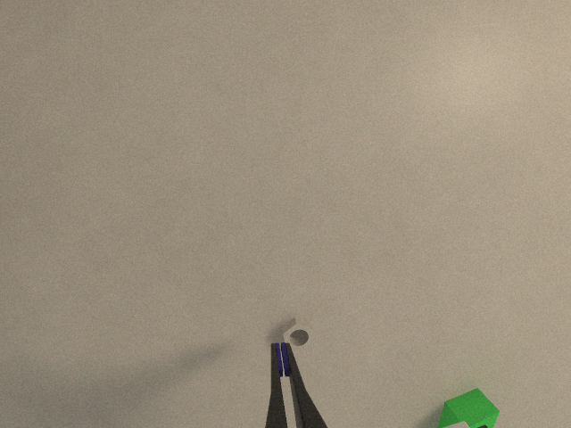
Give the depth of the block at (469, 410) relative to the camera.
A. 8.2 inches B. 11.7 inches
A.
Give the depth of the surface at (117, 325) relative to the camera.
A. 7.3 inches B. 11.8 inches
A.
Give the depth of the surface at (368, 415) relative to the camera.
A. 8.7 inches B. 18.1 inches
A.
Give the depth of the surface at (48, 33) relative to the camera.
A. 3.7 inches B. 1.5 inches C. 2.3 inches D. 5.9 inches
D.
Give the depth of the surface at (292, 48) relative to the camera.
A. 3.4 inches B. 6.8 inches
B.
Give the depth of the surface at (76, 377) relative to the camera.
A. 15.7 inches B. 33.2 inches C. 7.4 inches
C.
